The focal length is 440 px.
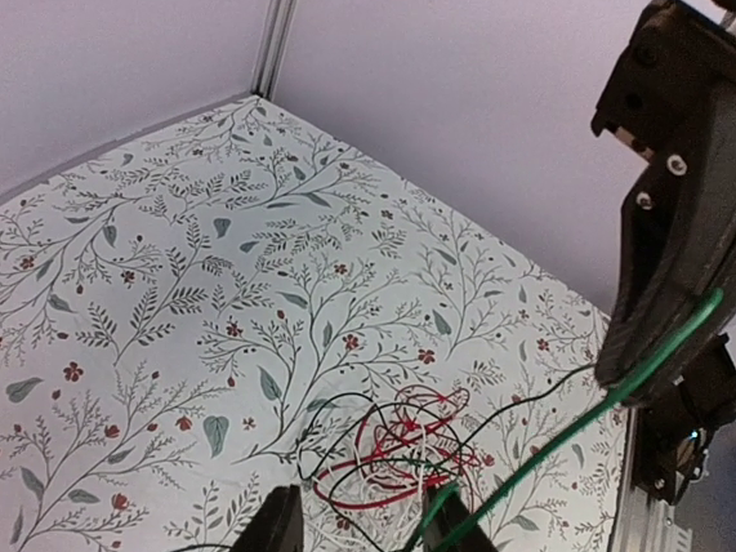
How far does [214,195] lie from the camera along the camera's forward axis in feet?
1.54

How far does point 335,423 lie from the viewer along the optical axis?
0.34 m

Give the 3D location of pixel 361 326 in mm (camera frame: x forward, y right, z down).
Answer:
(413, -6, 48)

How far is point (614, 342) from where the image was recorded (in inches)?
3.61

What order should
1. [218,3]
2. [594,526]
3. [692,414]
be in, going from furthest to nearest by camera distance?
1. [218,3]
2. [692,414]
3. [594,526]

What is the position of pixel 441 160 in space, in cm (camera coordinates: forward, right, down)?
(64.7, 11.2, -17.5)

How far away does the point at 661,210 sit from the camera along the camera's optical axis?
11.4 centimetres

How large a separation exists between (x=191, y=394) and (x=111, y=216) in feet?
0.72

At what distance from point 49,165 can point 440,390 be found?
513 mm

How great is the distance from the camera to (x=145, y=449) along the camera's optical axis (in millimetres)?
269

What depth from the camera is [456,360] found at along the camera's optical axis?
423mm

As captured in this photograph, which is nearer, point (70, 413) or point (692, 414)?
point (70, 413)

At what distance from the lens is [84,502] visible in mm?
226

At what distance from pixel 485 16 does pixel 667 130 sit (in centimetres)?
49.8

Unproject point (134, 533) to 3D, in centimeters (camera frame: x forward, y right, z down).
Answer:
(22.7, -15.3, 16.9)

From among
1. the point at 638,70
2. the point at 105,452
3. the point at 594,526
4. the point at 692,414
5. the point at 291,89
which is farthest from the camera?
the point at 291,89

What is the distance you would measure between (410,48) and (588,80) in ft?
0.83

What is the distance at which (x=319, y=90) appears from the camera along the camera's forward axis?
68.1cm

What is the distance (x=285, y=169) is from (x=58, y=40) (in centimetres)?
32.3

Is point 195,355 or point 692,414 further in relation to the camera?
point 692,414

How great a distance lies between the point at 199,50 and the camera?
21.27 inches

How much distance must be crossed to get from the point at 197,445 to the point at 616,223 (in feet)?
1.92

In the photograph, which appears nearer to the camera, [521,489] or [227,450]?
[227,450]
